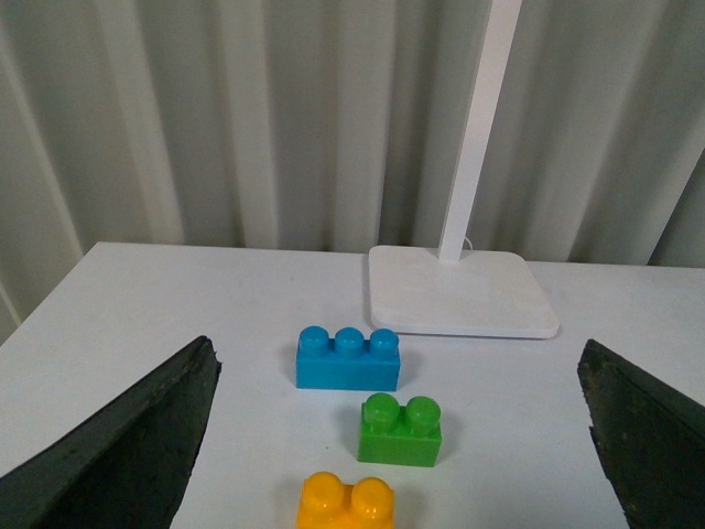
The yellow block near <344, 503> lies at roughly 11.2 inches from the camera.
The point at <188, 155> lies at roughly 24.9 inches from the camera.
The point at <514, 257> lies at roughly 24.9 inches from the camera.
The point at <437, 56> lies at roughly 22.6 inches from the camera.
